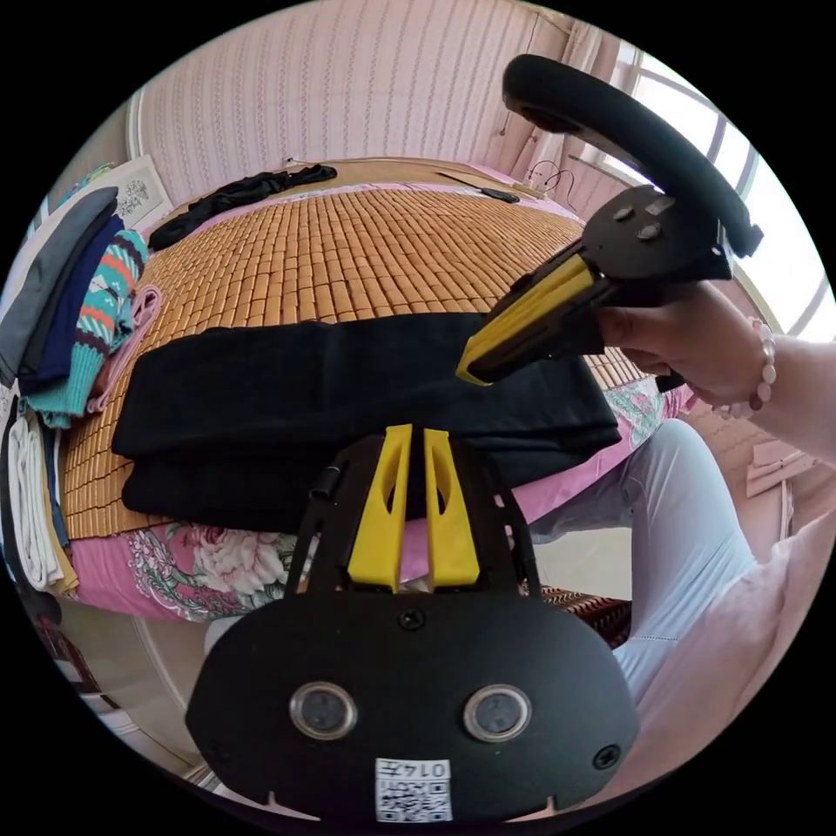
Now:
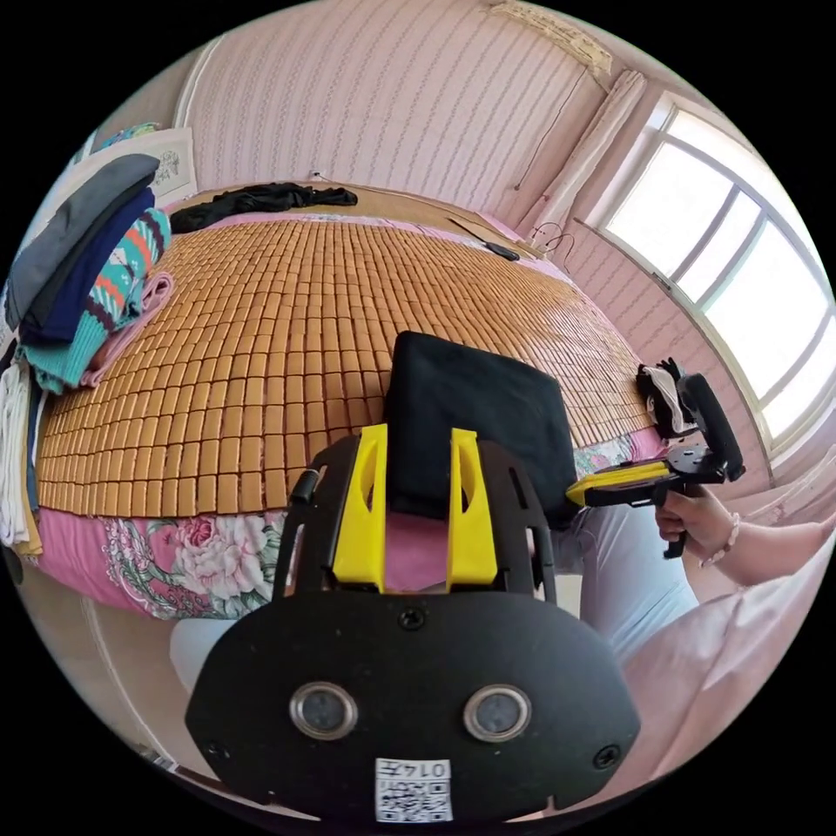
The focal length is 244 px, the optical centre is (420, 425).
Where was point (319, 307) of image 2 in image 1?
[309, 277]
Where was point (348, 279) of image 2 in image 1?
[338, 245]
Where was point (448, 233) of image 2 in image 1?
[438, 186]
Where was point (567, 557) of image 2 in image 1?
[612, 509]
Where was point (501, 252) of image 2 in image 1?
[498, 195]
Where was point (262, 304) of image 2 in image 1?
[251, 288]
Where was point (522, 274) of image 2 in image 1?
[525, 214]
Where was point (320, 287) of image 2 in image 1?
[308, 258]
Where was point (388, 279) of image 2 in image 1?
[381, 237]
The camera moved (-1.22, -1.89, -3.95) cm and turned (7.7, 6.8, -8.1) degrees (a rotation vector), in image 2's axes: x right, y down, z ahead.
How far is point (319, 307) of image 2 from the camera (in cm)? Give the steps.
Match in image 1: (309, 277)
Lens distortion: too large to triangulate
Depth by eye ≈ 42.5 cm
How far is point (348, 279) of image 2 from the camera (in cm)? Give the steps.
Match in image 1: (338, 245)
Lens distortion: too large to triangulate
Depth by eye ≈ 50.6 cm
